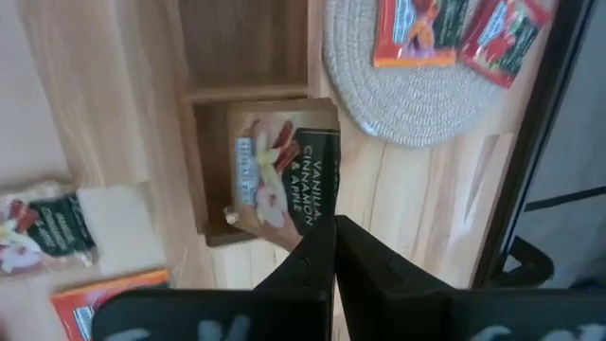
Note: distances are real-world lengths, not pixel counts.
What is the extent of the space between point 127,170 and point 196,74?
79 mm

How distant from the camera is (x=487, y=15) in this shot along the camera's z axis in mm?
239

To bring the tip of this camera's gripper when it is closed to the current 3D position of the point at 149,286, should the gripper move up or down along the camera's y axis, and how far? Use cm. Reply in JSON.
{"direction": "down", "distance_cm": 7.1}

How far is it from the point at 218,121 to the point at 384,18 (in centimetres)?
13.5

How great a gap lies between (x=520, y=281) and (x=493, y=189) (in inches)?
5.12

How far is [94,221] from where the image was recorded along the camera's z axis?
0.680 ft

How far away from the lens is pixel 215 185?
21.2 cm

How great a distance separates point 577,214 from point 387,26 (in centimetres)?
277.3

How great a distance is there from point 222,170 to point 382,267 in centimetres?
16.9

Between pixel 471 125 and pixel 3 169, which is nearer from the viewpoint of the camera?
pixel 3 169

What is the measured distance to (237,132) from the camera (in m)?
0.139

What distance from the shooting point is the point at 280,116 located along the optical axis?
12.2 cm

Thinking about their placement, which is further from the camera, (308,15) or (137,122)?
(137,122)

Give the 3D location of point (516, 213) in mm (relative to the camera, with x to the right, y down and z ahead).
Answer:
(250, 49, 361)

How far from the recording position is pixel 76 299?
221 mm

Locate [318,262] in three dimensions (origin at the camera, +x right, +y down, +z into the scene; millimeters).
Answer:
(3, 21, 70)

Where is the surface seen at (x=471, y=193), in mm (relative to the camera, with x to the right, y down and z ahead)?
(184, 24, 338)

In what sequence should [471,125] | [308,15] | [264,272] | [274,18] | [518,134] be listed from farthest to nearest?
1. [518,134]
2. [471,125]
3. [264,272]
4. [274,18]
5. [308,15]

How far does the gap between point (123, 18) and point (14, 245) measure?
6.20 inches

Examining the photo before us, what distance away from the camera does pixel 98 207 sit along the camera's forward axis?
20.5 cm

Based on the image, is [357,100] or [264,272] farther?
[264,272]

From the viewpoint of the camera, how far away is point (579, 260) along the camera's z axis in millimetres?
2491

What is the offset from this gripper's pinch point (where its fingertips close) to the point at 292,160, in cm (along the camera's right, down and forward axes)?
(-1.5, -2.3, 1.0)

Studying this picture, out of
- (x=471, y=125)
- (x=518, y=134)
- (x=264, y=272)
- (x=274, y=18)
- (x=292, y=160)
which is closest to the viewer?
(x=292, y=160)

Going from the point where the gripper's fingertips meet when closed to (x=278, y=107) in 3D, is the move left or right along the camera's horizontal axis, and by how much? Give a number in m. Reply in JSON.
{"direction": "left", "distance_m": 0.021}

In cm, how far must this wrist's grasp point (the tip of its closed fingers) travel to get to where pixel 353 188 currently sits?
17.1

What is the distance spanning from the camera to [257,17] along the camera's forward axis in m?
0.191
